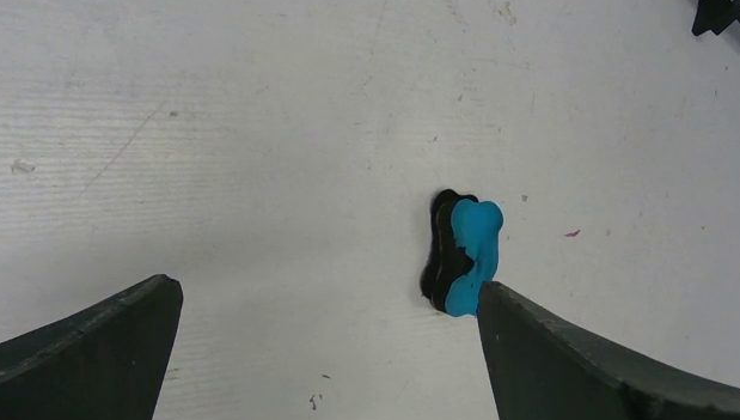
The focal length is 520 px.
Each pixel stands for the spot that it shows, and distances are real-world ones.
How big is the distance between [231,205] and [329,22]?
0.12m

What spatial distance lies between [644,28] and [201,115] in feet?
1.22

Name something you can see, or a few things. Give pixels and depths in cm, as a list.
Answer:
- eraser (464, 255): 31.8 cm

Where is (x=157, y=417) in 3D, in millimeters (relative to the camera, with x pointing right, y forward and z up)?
(-107, 250, -104)

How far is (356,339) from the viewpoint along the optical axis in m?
0.31

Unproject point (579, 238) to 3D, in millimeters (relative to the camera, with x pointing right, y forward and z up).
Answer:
(158, 400, -22)

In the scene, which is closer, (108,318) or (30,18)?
(108,318)

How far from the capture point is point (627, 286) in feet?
1.40

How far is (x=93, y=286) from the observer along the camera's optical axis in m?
0.24

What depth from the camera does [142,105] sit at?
25.0 centimetres

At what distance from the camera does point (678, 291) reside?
0.46 meters

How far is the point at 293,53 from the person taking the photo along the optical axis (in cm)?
28.8

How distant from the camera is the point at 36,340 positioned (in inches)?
3.60

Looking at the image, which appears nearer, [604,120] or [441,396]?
[441,396]

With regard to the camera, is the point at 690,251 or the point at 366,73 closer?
the point at 366,73

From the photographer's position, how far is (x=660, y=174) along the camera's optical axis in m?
0.45

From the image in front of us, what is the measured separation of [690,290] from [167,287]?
479mm

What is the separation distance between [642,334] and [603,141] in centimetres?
16.6
